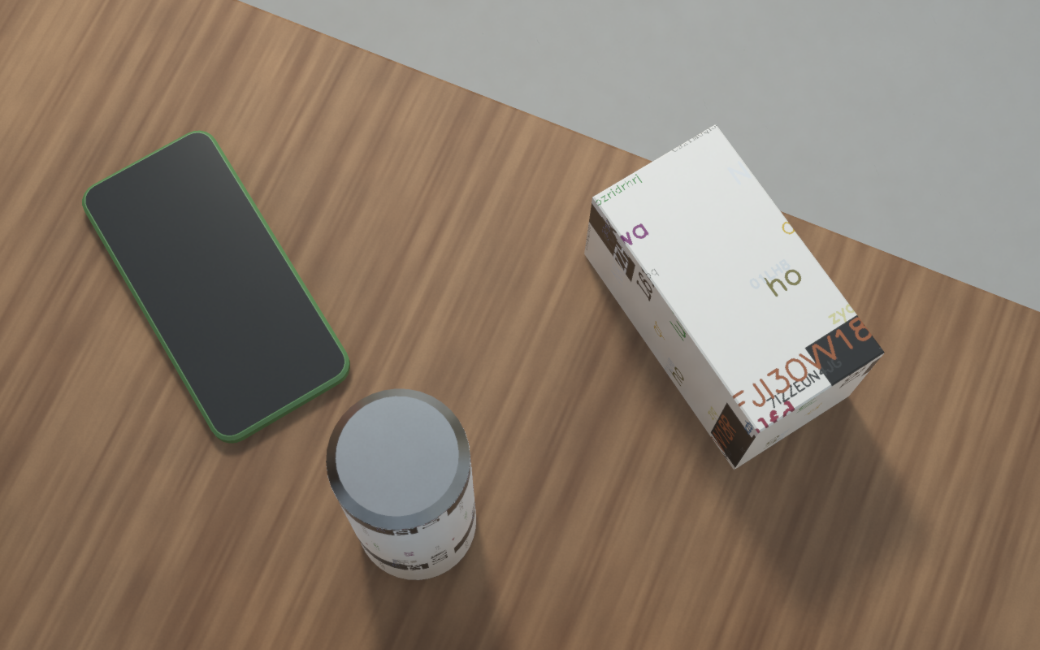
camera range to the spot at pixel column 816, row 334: 63.7 centimeters.
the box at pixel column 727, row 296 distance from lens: 64.2 centimeters.
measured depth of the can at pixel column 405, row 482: 55.2 centimeters.
